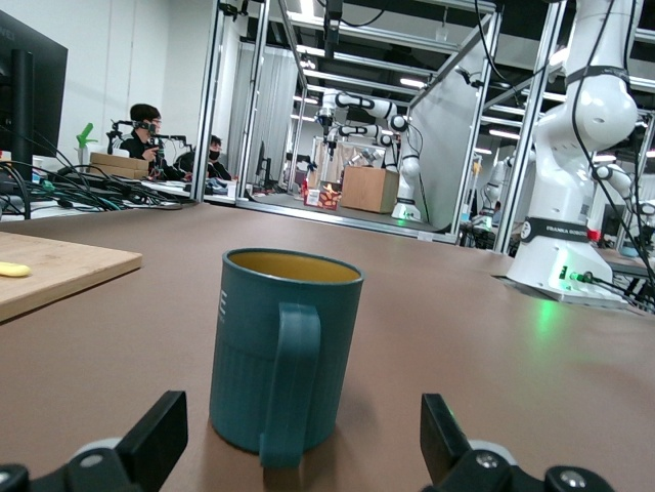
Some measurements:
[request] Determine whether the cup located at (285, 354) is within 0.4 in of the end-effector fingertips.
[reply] no
